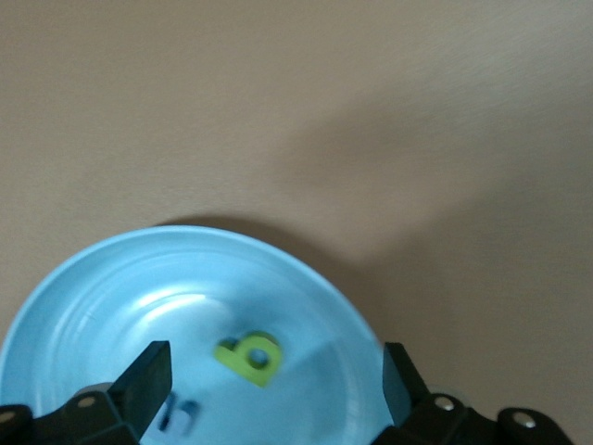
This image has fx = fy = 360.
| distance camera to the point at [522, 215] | 17.3 cm |
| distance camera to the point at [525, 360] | 18.2 cm |
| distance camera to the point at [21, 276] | 19.8 cm |
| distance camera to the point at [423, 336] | 18.4 cm |
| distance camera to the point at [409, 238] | 17.9 cm |
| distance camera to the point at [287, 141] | 17.8 cm |
